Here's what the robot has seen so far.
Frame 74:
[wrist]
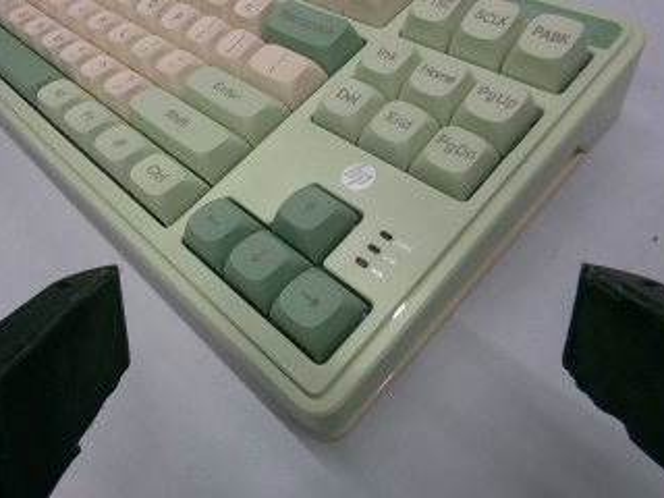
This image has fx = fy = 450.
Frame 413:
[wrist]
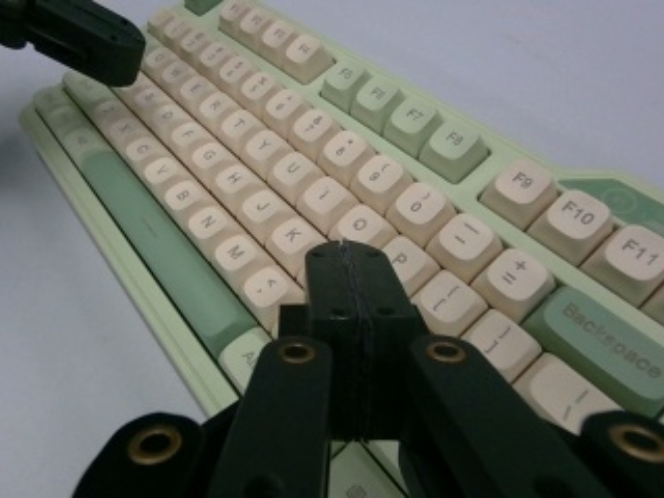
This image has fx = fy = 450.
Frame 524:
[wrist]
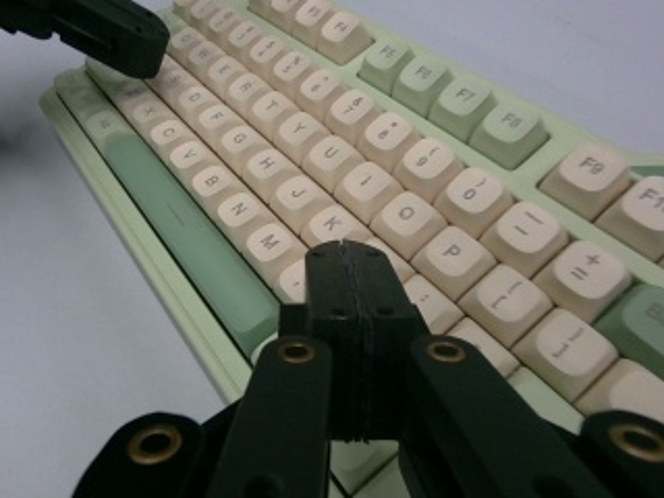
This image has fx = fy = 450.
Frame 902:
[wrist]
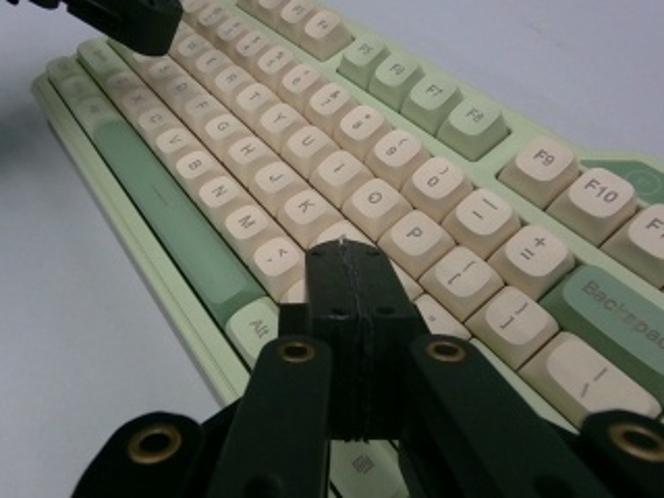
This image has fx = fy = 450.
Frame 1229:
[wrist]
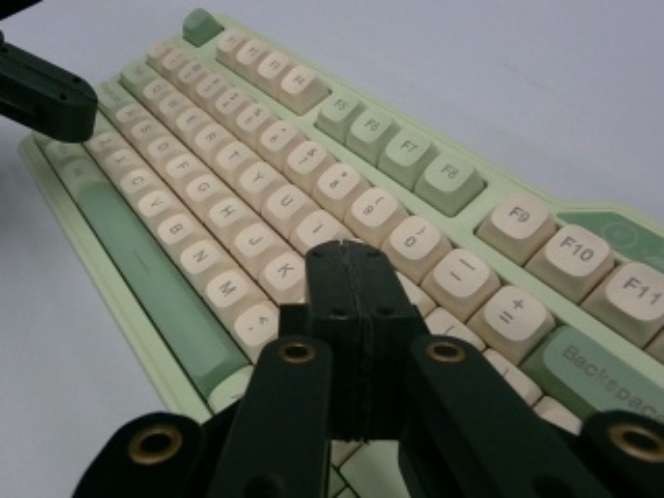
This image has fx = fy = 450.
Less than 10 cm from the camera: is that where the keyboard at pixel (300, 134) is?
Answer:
No.
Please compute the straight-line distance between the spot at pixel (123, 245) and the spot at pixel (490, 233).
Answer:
About 13.7 cm.
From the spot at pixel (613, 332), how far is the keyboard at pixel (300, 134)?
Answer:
About 13.0 cm.
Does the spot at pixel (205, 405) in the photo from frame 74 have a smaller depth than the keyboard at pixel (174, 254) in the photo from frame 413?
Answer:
Yes.
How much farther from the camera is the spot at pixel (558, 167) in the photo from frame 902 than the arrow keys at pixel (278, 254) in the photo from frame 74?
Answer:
2.8 cm.
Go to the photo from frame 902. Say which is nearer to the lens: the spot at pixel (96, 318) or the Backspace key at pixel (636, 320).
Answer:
The Backspace key at pixel (636, 320).
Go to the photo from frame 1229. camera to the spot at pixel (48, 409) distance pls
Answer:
About 16.9 cm.
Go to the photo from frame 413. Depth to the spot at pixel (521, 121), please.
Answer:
About 21.4 cm.
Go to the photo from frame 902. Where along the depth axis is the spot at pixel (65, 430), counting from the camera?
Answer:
About 15.0 cm.
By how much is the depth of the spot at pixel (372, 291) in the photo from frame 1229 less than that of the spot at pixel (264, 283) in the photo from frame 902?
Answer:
6.0 cm.
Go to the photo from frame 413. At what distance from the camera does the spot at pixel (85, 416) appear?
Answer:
About 16.2 cm.
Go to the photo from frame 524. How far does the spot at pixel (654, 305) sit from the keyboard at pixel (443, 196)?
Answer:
About 6.1 cm.
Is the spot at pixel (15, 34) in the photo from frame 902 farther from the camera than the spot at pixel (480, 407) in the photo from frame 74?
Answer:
Yes.
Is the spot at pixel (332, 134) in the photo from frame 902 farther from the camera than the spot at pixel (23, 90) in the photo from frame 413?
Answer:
No.
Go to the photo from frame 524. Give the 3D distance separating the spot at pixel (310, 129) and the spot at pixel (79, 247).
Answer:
About 11.7 cm.
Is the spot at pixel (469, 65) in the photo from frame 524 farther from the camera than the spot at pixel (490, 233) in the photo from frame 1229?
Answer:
Yes.
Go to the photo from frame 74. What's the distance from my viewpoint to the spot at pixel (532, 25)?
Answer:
About 13.6 cm.
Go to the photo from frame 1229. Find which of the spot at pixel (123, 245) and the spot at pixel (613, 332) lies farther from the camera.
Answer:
The spot at pixel (123, 245).
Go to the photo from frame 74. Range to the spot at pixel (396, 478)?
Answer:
About 11.2 cm.
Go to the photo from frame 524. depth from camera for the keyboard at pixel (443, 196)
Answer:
About 14.3 cm.
